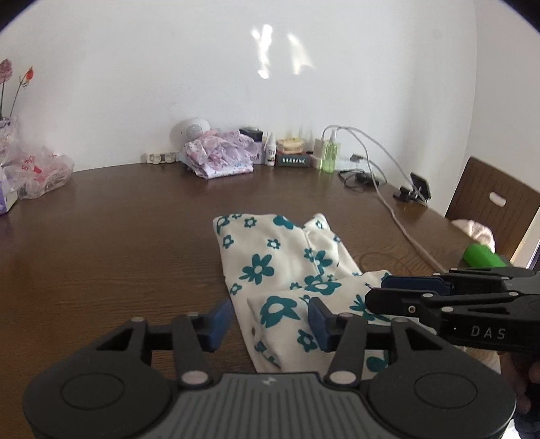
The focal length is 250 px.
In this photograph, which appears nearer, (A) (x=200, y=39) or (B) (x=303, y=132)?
(A) (x=200, y=39)

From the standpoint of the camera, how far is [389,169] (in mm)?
959

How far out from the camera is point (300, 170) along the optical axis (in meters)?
0.710

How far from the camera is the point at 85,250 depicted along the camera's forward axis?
27.3cm

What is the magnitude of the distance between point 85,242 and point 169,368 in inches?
9.67

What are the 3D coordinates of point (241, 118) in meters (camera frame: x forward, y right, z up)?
(0.738, -0.086, 0.317)

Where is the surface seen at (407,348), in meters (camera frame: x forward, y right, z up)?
(0.066, 0.045, -0.041)

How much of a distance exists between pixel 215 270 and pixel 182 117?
1.930ft

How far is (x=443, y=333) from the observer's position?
105mm

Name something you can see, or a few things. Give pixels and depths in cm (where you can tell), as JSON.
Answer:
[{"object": "chair", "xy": [490, 206]}, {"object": "brown table", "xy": [117, 257], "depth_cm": 27.0}]

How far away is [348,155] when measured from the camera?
0.886 m

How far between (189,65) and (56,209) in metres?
0.531

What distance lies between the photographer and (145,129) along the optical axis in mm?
662

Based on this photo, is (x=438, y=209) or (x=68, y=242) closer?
(x=68, y=242)

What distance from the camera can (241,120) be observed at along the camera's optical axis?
0.740 meters

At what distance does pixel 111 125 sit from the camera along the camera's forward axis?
619mm

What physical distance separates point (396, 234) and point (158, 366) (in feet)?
1.317
